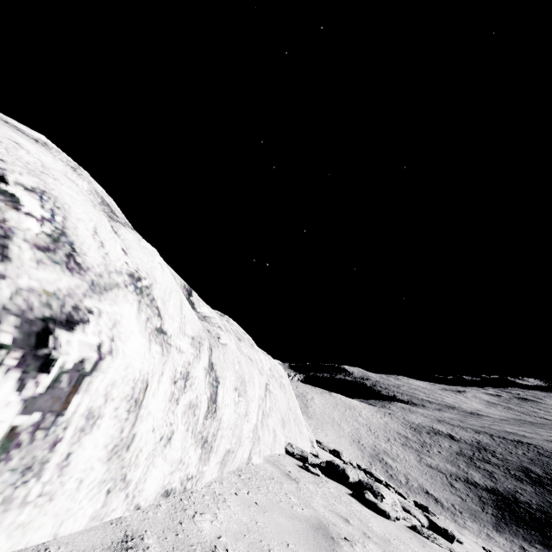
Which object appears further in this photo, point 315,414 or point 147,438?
point 315,414

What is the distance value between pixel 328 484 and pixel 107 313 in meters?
7.49

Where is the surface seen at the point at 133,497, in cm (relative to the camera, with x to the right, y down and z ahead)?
(-114, 177, 221)

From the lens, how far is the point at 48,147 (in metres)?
3.40

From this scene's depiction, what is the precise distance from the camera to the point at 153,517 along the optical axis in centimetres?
229

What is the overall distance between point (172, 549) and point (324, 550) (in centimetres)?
208

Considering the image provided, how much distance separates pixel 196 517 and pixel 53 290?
2420 millimetres

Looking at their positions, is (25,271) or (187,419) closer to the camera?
(25,271)

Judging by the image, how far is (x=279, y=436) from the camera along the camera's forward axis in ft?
27.4

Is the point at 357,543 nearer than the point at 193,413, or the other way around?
the point at 193,413

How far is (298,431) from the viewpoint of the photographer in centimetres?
1061

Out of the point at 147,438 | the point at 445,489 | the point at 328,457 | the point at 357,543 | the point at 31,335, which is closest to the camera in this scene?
the point at 31,335

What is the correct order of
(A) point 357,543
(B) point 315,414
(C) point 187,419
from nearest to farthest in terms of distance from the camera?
(C) point 187,419 → (A) point 357,543 → (B) point 315,414

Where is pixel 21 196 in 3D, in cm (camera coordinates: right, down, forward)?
(-177, -56, 192)

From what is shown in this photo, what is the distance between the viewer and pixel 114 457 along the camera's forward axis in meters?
1.94

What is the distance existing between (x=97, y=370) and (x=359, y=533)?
4969mm

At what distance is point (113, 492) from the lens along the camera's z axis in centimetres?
199

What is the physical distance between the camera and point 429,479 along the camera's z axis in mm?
52344

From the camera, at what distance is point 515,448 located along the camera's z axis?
74.2m

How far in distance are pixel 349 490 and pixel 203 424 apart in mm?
6830

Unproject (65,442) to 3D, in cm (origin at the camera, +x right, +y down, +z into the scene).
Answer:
(-124, 98, 163)

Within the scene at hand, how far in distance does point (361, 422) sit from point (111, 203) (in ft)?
277

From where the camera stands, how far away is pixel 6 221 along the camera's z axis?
1.68 meters
